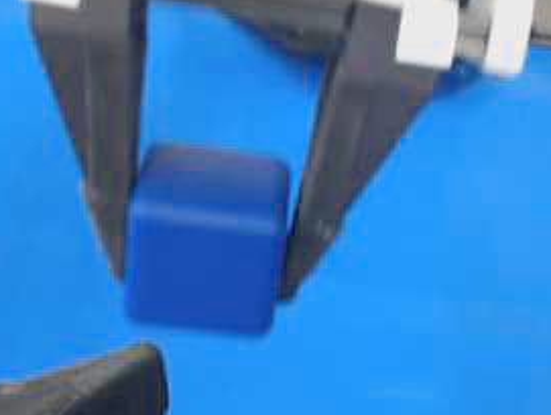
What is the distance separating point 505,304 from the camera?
0.603 m

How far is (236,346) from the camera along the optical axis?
56.4cm

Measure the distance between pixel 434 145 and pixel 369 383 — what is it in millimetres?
188

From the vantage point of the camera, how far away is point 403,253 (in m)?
0.627

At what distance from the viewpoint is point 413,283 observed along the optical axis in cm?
60.9

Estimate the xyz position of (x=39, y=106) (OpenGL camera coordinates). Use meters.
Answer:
(-0.119, 0.050, -0.693)

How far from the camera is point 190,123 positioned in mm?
696

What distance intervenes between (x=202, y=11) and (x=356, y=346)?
0.941ft

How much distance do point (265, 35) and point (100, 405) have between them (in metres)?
0.627

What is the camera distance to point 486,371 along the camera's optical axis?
565 mm

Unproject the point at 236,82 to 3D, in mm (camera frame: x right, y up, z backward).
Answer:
(-21, 67, -731)

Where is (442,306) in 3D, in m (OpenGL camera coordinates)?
(0.076, -0.045, -0.598)

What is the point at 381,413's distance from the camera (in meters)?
0.539

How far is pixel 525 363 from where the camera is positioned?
572 mm

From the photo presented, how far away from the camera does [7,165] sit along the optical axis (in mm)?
650
